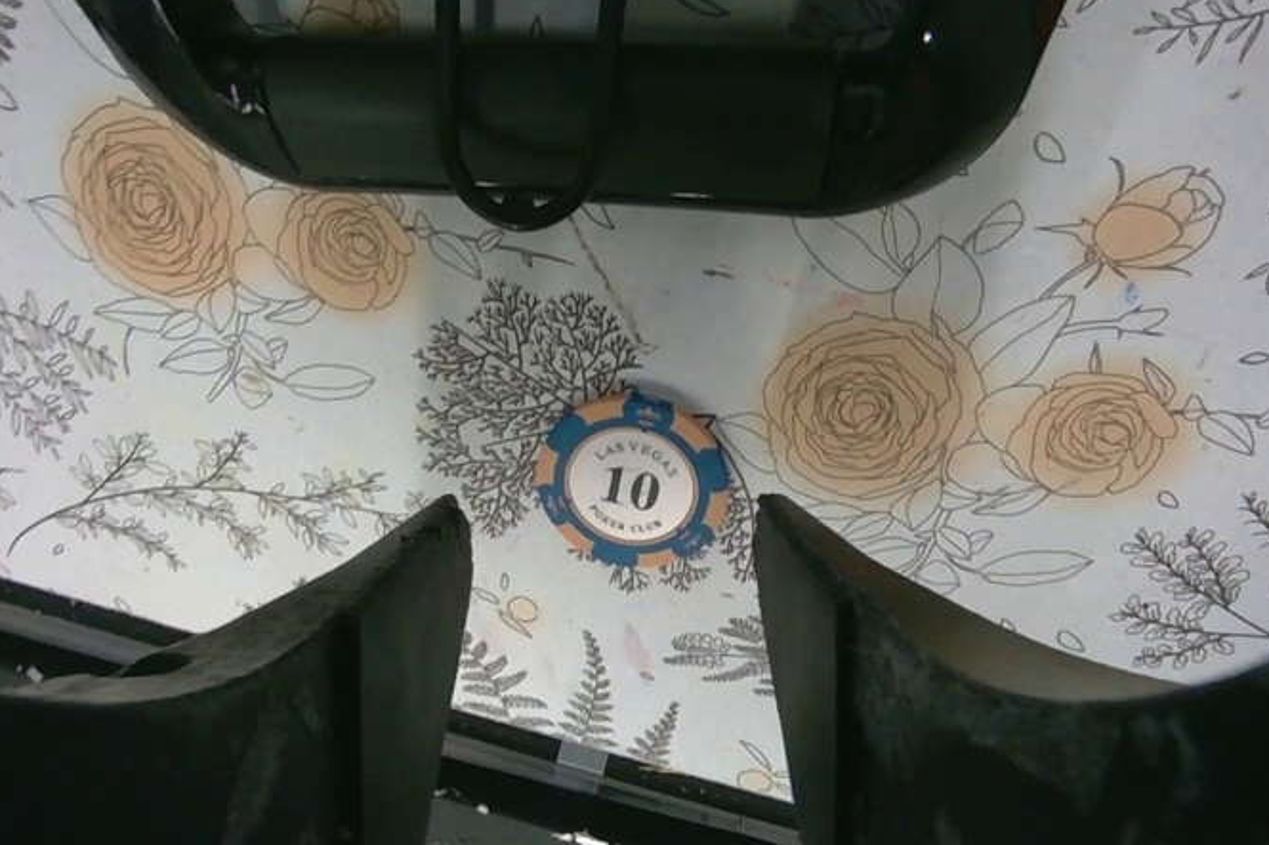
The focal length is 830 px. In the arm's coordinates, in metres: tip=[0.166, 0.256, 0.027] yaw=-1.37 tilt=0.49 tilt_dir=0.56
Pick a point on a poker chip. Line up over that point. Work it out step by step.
Poker chip: at (634, 481)
Spot straight below the gripper: (633, 458)
Error right in the picture: about 0.000 m
Error up in the picture: about -0.005 m
Picture right, in the arm's axes = (cos(yaw), sin(yaw)) = (cos(-1.37), sin(-1.37)) = (0.199, -0.980)
Picture up, in the arm's axes = (-sin(yaw), cos(yaw)) = (0.980, 0.199)
Move = error right * picture right + error up * picture up = 0.000 * (0.199, -0.980) + (-0.005) * (0.980, 0.199) = (-0.005, -0.001) m
New position = tip + move = (0.166, 0.256) + (-0.005, -0.001) = (0.161, 0.255) m
Distance to move = sqrt((-0.005)^2 + (-0.001)^2) = 0.005 m
Lined up before the move (within 0.02 m)? 0.005 < 0.02, so yes
